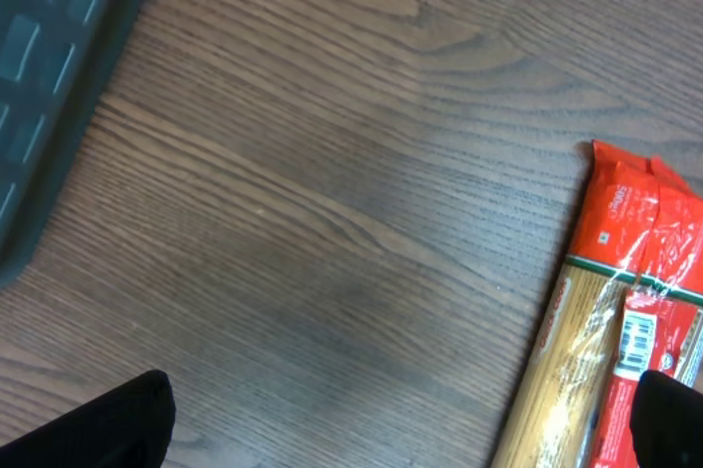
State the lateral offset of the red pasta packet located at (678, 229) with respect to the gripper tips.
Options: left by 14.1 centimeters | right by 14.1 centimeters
right by 14.1 centimeters
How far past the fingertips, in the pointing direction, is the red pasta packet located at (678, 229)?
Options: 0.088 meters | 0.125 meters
0.125 meters
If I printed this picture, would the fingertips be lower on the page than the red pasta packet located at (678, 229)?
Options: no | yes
yes
